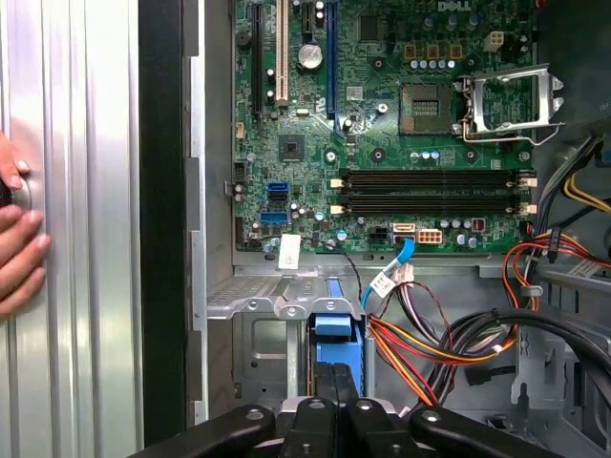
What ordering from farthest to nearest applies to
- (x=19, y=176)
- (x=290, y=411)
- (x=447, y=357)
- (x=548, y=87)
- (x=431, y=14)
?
1. (x=19, y=176)
2. (x=431, y=14)
3. (x=548, y=87)
4. (x=447, y=357)
5. (x=290, y=411)

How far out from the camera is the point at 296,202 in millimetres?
314

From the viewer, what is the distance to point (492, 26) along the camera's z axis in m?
0.306

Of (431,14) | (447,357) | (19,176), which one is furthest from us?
(19,176)

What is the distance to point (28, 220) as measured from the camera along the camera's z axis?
0.327 metres

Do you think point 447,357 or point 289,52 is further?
point 289,52

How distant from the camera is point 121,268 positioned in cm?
34.0

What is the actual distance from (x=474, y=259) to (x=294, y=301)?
0.670 ft

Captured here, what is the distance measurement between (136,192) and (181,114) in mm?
204

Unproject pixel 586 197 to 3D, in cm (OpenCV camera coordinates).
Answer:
(20.0, -2.6, 26.5)

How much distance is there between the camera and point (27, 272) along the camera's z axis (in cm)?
32.6

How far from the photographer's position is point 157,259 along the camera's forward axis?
0.530 feet

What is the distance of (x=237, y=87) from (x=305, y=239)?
139 mm

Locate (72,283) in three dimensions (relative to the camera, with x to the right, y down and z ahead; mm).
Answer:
(-214, 46, 342)

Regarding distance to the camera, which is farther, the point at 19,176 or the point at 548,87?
the point at 19,176

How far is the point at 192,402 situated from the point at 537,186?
1.015 ft

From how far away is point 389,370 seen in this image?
331 millimetres

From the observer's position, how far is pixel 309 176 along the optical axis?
1.033 ft

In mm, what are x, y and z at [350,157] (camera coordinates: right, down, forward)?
(37, -63, 312)

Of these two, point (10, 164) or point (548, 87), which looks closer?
point (548, 87)

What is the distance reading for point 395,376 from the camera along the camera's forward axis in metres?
0.331

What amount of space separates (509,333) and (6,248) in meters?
0.411

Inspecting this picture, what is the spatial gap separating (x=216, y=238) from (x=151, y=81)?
5.49 inches
